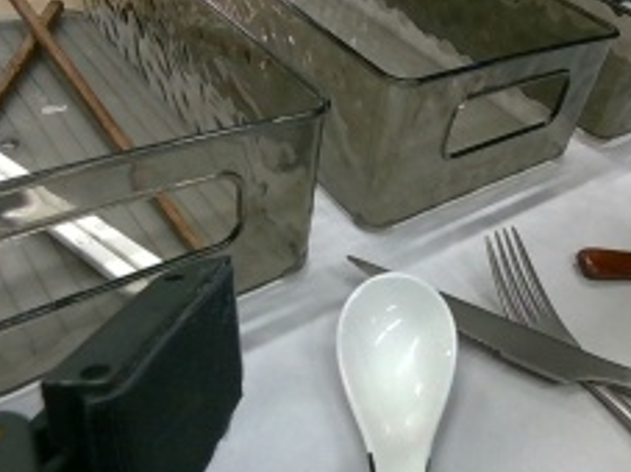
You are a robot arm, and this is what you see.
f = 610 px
- depth of the white spoon located at <398, 359>: 0.21m.
- measured depth of the spot at <48, 323>: 0.19m.
- camera-to-spot at <387, 79> distance: 0.22m.
- the spot at <276, 351> z-depth: 0.22m.
- true distance the spot at <115, 123> to the white spoon located at <398, 359>: 0.18m.
- the spot at <115, 123> depth estimate: 0.30m.
- distance camera to the spot at <176, 295>: 0.09m.
- the spot at <293, 237> distance from lens: 0.23m.
